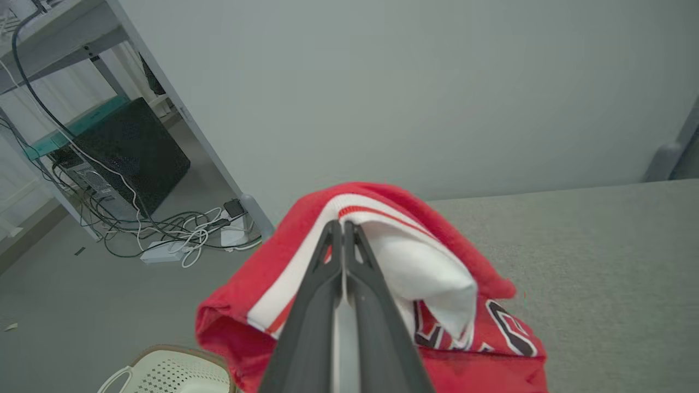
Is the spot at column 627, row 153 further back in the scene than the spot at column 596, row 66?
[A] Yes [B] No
A
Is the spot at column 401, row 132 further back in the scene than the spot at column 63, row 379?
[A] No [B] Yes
A
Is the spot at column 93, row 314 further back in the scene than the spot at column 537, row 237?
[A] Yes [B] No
A
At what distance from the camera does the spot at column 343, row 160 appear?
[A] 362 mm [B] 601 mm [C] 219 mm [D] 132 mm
B
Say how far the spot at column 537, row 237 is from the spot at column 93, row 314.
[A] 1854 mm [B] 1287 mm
B
